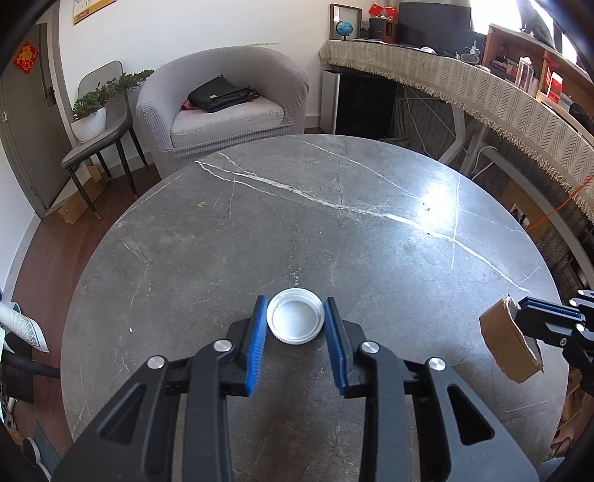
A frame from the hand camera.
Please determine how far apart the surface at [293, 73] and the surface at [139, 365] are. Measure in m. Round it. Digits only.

0.98

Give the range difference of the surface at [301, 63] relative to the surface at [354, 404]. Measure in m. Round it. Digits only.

1.05

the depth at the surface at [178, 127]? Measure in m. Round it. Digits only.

0.74

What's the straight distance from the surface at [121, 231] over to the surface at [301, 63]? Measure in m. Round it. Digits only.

1.55

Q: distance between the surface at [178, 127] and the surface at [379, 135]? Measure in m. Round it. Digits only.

1.32

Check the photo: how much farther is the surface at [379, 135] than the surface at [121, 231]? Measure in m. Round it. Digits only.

1.26

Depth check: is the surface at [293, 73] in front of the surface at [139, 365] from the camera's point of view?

No.

